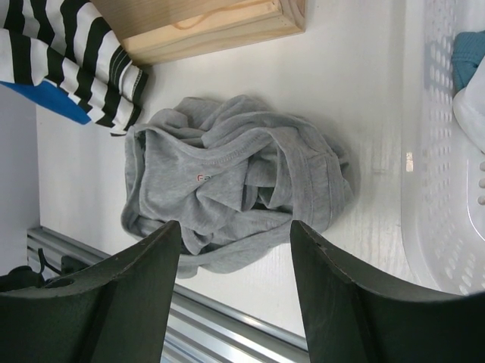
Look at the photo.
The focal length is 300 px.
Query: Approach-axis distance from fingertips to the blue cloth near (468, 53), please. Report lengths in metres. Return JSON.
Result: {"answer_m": 0.101}
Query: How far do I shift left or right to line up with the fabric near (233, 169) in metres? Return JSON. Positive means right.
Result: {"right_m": -0.004}
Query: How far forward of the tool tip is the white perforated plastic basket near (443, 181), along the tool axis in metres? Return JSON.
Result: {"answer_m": 0.045}
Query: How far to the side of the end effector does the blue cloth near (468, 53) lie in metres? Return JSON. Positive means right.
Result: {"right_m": 0.146}
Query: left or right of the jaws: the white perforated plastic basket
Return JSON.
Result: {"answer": "right"}
